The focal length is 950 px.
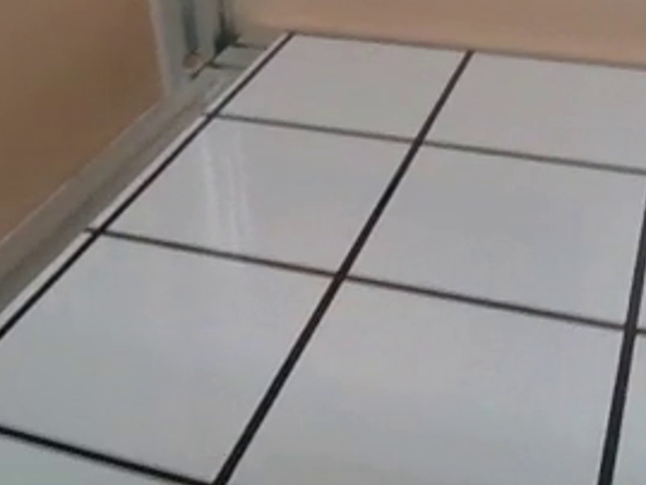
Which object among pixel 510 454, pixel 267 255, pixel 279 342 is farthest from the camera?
pixel 267 255

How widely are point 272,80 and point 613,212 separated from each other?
0.623 ft

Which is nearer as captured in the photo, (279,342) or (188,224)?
(279,342)

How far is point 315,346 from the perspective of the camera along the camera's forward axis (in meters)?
0.308

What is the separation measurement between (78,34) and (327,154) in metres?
0.155

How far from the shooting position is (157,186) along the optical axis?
396 mm

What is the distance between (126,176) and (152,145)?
0.034 meters

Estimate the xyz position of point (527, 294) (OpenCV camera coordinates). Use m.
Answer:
(0.070, 0.017, 0.323)

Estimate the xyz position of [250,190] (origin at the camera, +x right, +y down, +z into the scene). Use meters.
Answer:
(-0.029, -0.021, 0.388)

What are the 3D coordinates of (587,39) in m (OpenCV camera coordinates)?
(0.141, -0.108, 0.501)

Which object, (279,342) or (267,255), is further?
(267,255)

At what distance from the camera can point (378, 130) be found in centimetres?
42.5

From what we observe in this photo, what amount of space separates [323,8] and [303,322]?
281 millimetres

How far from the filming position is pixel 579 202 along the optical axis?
367 mm

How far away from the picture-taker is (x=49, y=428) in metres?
0.285

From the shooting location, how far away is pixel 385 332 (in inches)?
12.26

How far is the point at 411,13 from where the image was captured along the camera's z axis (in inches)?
20.85

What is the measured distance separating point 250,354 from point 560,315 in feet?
0.335

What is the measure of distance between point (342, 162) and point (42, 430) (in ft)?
0.576

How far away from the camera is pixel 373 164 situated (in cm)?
40.1

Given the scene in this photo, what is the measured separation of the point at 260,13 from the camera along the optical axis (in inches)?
22.26

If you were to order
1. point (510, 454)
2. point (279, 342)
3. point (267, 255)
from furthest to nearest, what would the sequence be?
point (267, 255) → point (279, 342) → point (510, 454)
